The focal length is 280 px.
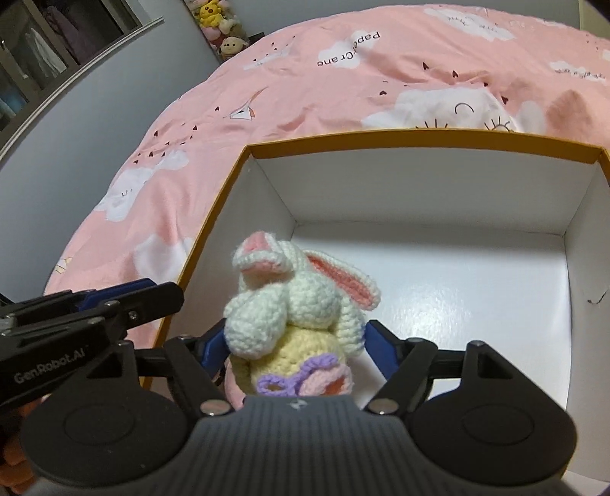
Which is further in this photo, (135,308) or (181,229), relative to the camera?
(181,229)

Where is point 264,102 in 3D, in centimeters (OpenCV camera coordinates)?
(-6.5, -28.7, 47.5)

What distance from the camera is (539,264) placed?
185mm

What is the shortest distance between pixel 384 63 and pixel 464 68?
153mm

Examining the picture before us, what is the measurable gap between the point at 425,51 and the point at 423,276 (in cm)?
44.0

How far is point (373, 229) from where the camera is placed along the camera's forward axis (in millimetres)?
270

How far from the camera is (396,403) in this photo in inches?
2.22

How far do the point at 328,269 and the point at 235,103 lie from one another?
0.528m

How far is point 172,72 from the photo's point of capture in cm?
135.3

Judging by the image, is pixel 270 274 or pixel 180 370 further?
pixel 270 274

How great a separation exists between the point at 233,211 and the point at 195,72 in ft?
6.129

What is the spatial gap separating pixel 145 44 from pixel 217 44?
1.860 feet

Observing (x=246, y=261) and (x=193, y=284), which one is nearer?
(x=246, y=261)

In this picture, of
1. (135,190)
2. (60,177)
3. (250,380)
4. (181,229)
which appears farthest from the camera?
(60,177)

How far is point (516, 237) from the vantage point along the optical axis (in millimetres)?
206

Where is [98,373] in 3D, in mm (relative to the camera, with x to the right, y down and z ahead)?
(-58, 34, 63)

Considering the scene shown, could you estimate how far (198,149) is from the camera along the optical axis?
17.10 inches

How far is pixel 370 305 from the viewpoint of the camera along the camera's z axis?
0.144 m

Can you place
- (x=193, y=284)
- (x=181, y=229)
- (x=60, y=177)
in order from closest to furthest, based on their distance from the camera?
(x=193, y=284)
(x=181, y=229)
(x=60, y=177)

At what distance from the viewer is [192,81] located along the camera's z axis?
59.49 inches

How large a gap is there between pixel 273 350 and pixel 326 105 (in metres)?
0.373

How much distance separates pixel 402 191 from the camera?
8.67 inches

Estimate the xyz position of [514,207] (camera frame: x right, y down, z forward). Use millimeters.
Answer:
(178, -40, 185)
